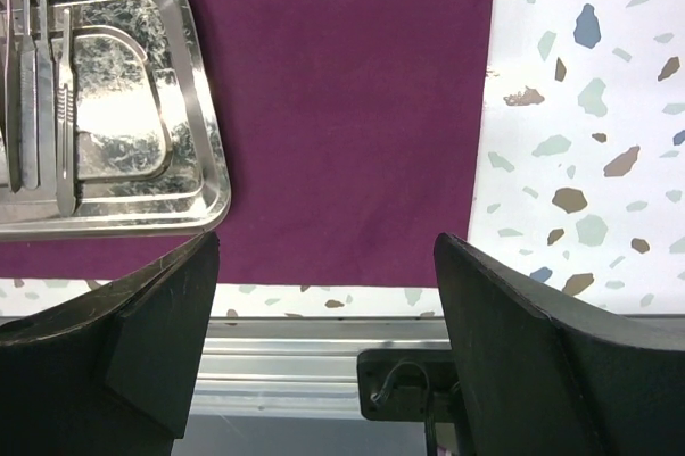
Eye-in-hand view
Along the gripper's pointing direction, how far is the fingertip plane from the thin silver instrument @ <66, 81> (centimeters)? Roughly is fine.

13 centimetres.

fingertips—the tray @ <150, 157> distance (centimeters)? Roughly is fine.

17 centimetres.

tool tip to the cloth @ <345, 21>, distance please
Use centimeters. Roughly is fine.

13 centimetres.

